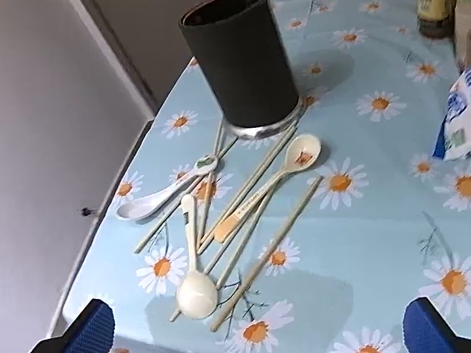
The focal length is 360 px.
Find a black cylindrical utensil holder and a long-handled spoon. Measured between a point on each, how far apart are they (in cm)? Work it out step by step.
Black cylindrical utensil holder: pixel (237, 58), depth: about 36.9 cm
Long-handled spoon: pixel (271, 182), depth: about 39.1 cm
Difference in the image plane: about 13.9 cm
Depth difference = 39.1 - 36.9 = 2.2 cm
Straight-line distance = sqrt(difference in the image plane^2 + depth difference^2) = sqrt(13.9^2 + 2.2^2) = 14.1 cm
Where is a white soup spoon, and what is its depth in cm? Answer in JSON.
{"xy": [158, 199], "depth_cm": 43.7}
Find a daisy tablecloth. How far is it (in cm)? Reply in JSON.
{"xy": [383, 226], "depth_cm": 32.6}
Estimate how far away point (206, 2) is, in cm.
39.7
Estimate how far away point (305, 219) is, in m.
0.359
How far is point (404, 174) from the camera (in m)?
0.352
